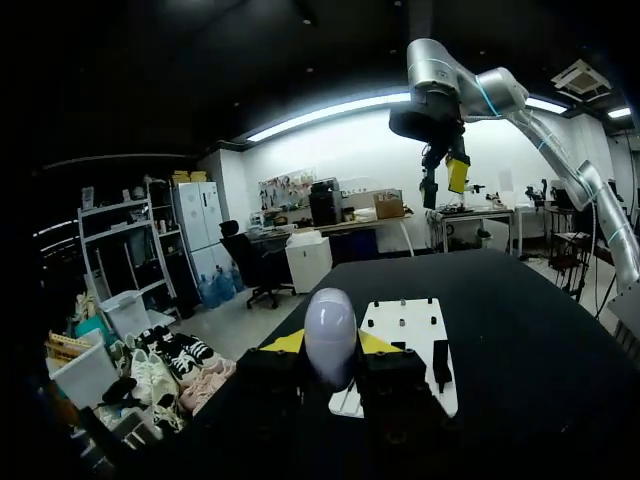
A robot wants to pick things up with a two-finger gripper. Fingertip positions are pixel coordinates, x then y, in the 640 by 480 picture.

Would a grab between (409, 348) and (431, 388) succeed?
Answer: No

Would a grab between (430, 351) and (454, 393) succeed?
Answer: Yes

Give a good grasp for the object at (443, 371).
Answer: [[425, 372], [455, 369]]

